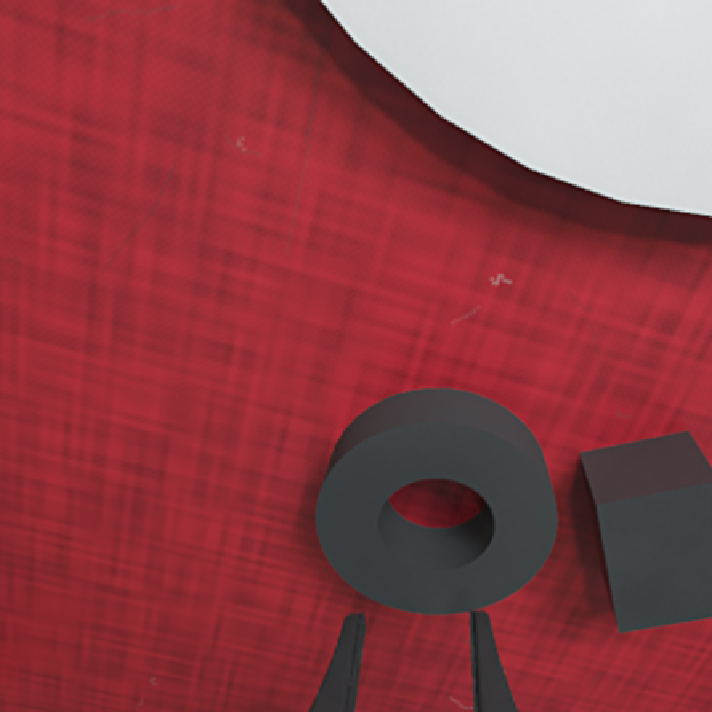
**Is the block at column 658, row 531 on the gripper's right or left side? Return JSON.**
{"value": "right"}

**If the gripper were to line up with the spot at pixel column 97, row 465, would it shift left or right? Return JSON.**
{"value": "left"}

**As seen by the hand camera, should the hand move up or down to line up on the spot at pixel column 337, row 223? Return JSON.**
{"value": "up"}

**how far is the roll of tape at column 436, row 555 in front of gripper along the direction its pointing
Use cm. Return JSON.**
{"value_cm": 3.8}

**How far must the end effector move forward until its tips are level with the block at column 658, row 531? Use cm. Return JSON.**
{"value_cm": 2.5}

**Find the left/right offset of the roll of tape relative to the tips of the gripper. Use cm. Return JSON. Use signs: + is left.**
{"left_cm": -0.4}

